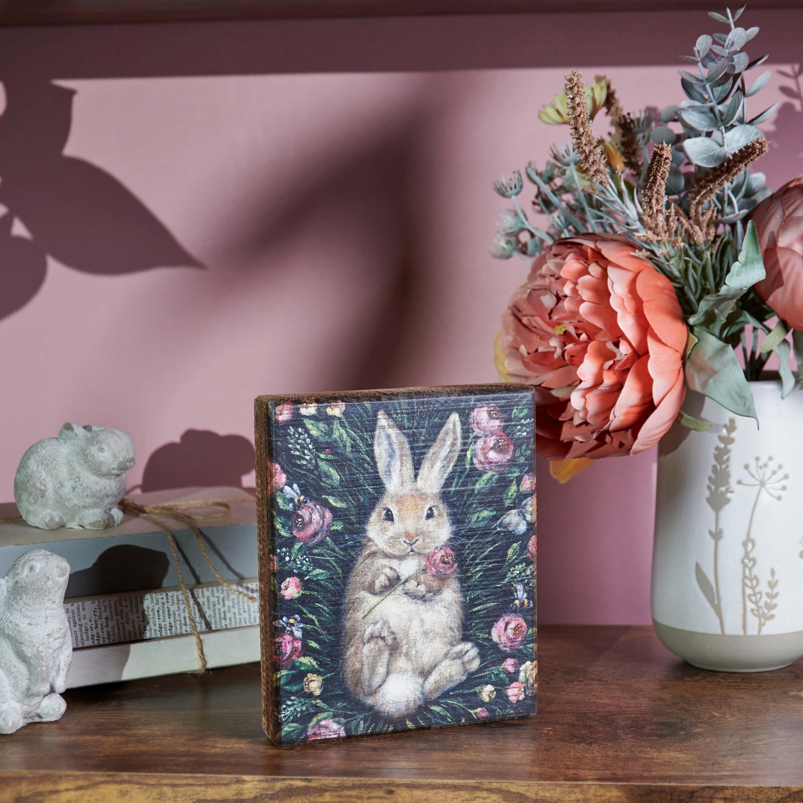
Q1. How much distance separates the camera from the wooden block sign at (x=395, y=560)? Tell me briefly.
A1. I'd estimate 56 centimetres.

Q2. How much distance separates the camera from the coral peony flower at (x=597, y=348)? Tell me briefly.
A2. I'd estimate 58 centimetres.

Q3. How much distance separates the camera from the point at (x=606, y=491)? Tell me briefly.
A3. I'd estimate 76 centimetres.

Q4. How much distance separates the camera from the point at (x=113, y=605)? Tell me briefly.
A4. I'd estimate 61 centimetres.

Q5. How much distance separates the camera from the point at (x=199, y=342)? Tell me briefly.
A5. I'd estimate 76 centimetres.

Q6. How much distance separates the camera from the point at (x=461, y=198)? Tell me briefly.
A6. I'd estimate 75 centimetres.

